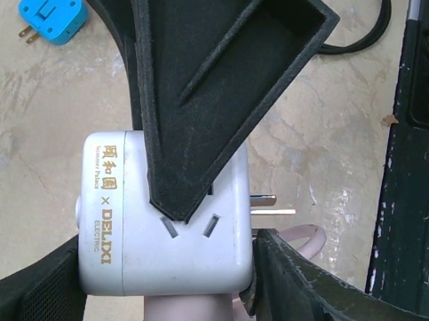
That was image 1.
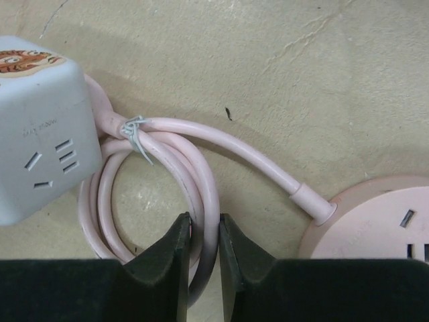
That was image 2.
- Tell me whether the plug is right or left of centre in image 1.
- Left
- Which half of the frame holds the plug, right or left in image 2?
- Left
